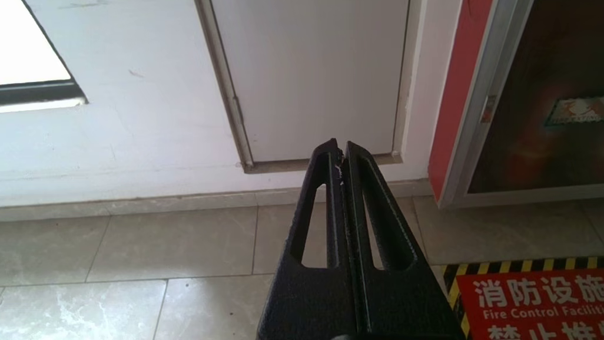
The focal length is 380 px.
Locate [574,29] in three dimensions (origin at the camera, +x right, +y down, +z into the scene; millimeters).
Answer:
(589, -302, 810)

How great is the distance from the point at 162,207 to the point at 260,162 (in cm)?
45.4

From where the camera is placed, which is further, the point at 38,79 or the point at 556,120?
the point at 38,79

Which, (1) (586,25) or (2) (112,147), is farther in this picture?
(2) (112,147)

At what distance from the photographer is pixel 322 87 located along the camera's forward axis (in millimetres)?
1176

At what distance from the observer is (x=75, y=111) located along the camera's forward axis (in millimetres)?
1204

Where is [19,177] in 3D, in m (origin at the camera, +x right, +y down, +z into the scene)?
(-1.050, 0.028, 1.434)

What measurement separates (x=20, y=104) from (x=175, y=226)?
0.649m

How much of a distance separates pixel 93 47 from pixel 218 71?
336 millimetres

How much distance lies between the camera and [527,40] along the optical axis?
2.718 ft

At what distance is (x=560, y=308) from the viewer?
1.163 metres

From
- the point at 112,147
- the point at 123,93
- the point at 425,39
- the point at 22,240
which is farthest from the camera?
the point at 22,240

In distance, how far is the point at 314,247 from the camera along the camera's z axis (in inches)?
54.97

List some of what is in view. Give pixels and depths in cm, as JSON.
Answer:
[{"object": "red floor sign", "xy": [560, 319], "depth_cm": 114.1}]

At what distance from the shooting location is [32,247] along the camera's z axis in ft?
4.947

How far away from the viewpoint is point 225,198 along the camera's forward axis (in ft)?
4.919

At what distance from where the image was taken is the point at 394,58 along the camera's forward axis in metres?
1.103

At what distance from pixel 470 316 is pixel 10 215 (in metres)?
1.788
